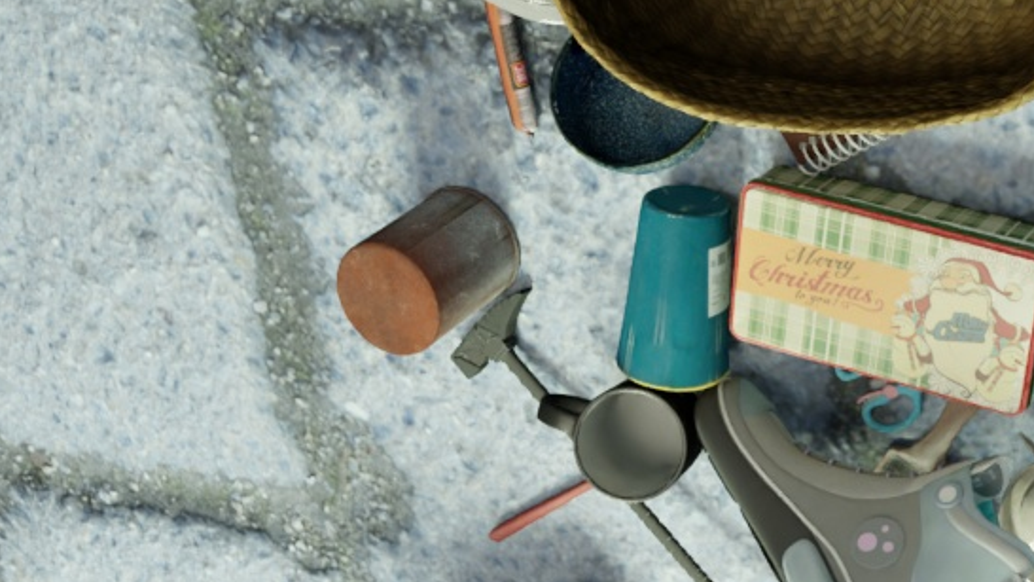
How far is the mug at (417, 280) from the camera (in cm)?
124.2
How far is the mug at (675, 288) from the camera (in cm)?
115.5
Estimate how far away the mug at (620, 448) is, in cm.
119.9
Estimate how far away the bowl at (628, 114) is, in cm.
110.4
